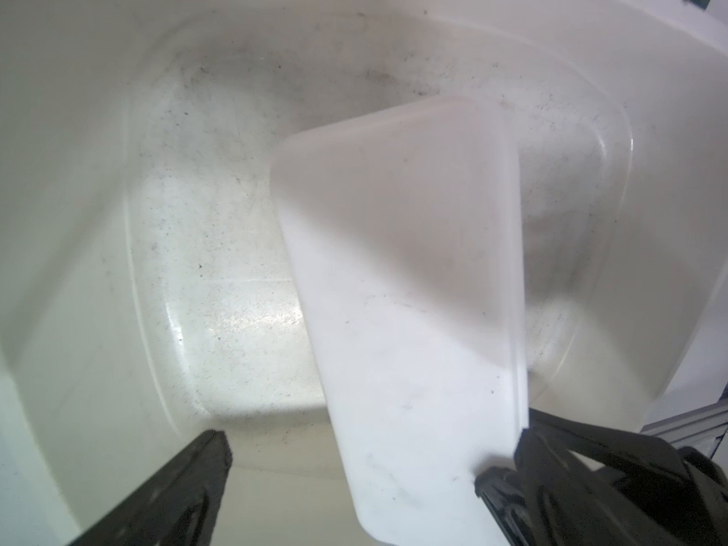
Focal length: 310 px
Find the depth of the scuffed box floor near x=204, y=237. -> 0.165 meters.
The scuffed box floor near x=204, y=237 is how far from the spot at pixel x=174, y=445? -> 0.121 meters.
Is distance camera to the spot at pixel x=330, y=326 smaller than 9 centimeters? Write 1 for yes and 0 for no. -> 0
